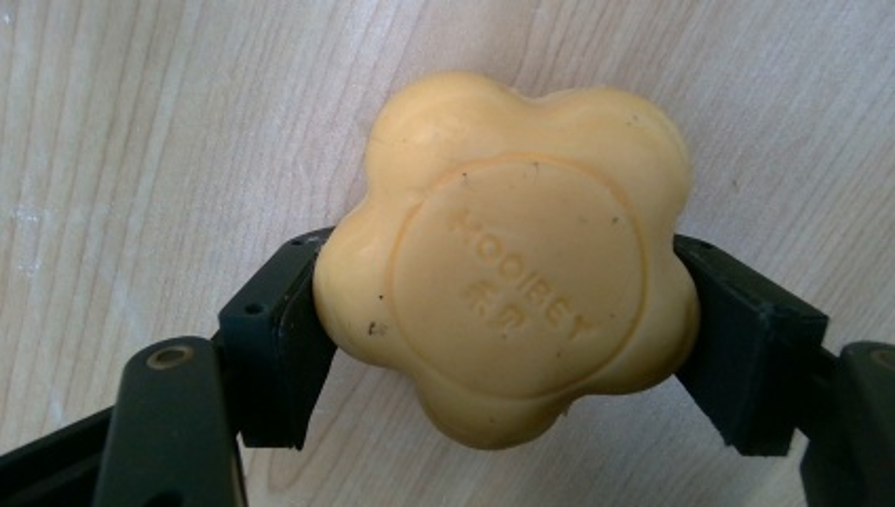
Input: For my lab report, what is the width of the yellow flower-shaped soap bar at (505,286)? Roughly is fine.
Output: About 5 cm
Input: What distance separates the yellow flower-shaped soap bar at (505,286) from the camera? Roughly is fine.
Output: About 6 cm
